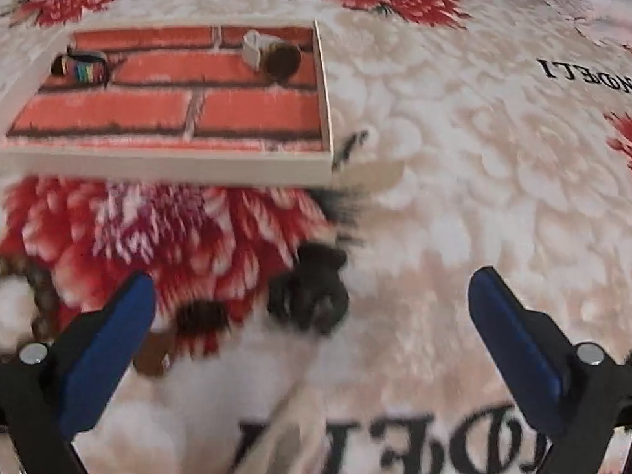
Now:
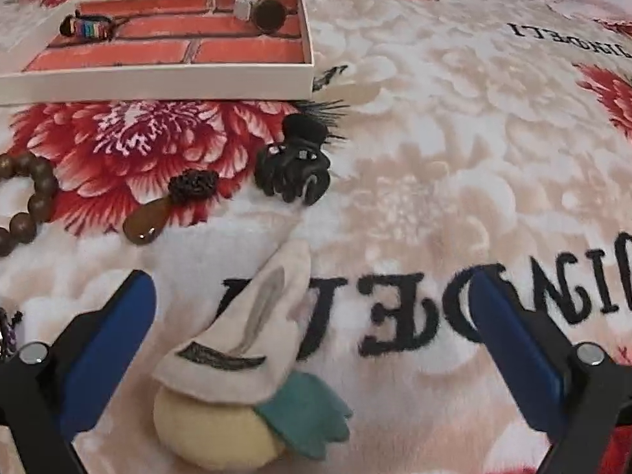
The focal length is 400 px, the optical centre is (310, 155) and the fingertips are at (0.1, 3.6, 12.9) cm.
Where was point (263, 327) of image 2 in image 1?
out of view
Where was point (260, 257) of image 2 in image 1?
[275, 398]
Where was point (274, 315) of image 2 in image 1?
[291, 473]
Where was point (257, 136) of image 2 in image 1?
[269, 241]
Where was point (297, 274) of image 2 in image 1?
[312, 428]
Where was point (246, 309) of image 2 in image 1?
[263, 467]
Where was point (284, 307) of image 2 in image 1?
[300, 464]
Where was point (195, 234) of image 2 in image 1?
[207, 368]
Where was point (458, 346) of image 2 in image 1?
out of view
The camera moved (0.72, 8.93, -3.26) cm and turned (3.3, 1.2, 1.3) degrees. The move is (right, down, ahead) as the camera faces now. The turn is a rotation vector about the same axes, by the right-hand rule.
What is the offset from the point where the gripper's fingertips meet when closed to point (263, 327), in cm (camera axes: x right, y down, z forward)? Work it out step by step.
Match in image 1: out of view, so can't triangulate
Depth by eye ≈ 16.3 cm
Right of the camera ≈ -2.1 cm
Down from the camera ≈ 7.6 cm
From the fingertips = (right, down, depth) - fingertips = (-2.1, 7.6, 16.3) - (0.1, 3.6, 12.9) = (-2.2, 4.0, 3.4) cm
Is that point where the fingertips would close? no
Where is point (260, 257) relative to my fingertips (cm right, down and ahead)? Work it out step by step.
Match in image 1: (275, 398)
Lens distortion: too large to triangulate
Depth by eye ≈ 21.7 cm
Right of the camera ≈ -2.8 cm
Down from the camera ≈ 5.7 cm
From the fingertips = (right, down, depth) - fingertips = (-2.8, 5.7, 21.7) - (0.1, 3.6, 12.9) = (-2.9, 2.1, 8.8) cm
Is that point where the fingertips would close? no
